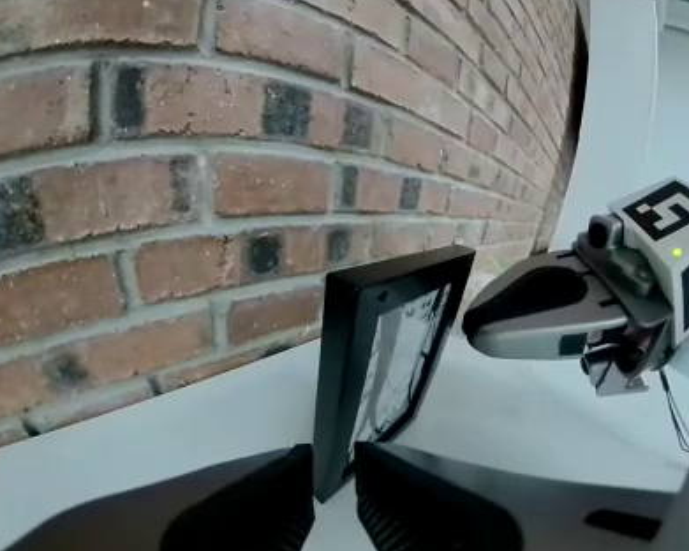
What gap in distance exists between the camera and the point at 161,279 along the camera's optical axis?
171 mm

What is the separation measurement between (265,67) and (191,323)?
0.207m

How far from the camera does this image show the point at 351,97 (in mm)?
226

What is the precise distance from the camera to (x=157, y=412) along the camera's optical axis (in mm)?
174

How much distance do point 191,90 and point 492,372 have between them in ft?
1.290

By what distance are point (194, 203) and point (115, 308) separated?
0.315ft

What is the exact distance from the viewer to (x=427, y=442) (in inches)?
7.53

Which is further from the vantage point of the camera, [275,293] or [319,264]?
[319,264]

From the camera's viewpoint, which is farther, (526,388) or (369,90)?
(526,388)

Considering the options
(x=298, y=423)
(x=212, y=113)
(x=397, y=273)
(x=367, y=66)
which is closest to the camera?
(x=397, y=273)

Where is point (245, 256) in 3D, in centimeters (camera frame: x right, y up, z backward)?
(-8.2, 1.7, -21.4)

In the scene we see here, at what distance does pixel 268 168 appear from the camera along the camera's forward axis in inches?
7.92

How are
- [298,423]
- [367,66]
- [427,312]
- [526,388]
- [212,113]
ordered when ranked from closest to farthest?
[427,312] < [212,113] < [298,423] < [367,66] < [526,388]

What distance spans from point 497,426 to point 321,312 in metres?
0.220

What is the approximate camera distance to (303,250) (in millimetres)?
253

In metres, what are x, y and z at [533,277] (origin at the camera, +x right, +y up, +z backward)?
(0.145, 0.002, -0.184)

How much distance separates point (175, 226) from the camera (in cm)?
16.8

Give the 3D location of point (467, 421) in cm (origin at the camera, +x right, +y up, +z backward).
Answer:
(11.8, -13.5, -21.6)

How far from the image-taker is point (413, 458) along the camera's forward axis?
0.077 m

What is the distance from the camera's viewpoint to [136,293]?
161mm

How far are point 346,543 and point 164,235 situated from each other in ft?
0.775

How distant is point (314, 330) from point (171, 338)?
156mm

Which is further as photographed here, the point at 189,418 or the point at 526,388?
the point at 526,388
